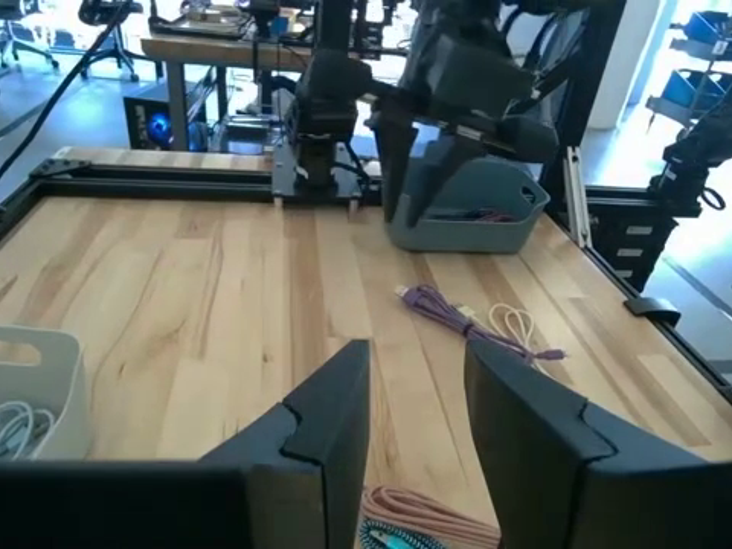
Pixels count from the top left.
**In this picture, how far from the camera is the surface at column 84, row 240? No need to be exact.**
Roughly 59cm.

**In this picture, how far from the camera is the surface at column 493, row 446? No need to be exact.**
Roughly 9cm.

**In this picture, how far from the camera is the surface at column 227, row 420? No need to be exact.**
Roughly 38cm.

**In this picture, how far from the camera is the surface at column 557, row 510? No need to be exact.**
Roughly 6cm.

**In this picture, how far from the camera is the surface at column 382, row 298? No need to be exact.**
Roughly 54cm.

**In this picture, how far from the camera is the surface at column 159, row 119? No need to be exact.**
Roughly 243cm.

